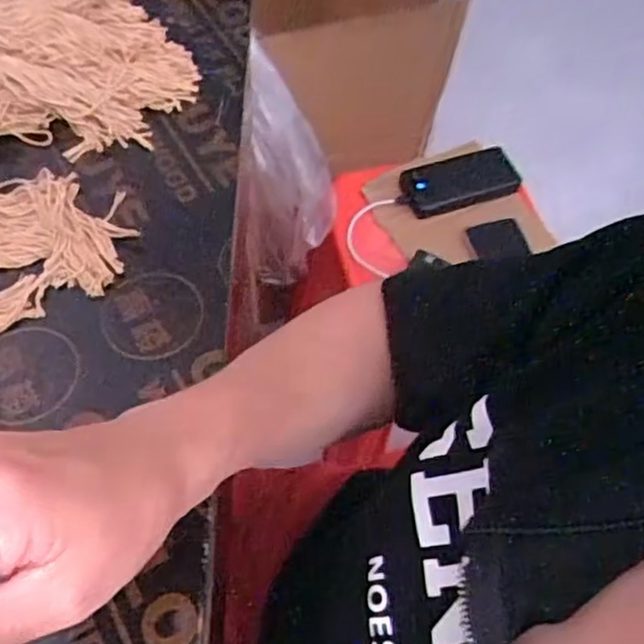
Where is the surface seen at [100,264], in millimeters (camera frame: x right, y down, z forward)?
(-144, -37, 426)

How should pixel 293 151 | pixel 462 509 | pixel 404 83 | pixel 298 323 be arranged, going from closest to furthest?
pixel 462 509 → pixel 298 323 → pixel 293 151 → pixel 404 83

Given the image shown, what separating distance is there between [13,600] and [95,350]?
0.217 m

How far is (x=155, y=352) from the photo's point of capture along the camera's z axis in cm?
40.4

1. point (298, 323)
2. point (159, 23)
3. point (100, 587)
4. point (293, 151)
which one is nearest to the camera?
point (100, 587)

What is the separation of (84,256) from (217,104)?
165mm

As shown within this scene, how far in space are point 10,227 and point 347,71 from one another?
52.6cm

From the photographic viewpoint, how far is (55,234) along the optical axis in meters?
0.431

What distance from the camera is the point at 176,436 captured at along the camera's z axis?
0.842 feet

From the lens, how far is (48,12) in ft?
1.658

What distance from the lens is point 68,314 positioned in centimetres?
41.4

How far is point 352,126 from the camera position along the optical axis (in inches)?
36.42

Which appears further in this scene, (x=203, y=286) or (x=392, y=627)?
(x=203, y=286)

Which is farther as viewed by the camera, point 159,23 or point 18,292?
point 159,23

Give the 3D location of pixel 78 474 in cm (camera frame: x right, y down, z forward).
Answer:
(-7.9, 4.9, 21.3)

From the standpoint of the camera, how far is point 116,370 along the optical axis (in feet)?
1.301

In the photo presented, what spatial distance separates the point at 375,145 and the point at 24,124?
593 millimetres

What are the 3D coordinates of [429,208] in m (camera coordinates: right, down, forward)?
(0.146, -0.155, 0.893)

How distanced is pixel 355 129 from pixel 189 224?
54.3 centimetres

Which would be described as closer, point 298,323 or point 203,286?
point 298,323

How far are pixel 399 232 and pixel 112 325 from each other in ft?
1.776

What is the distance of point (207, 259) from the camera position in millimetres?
441

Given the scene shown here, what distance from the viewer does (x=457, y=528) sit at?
0.936ft
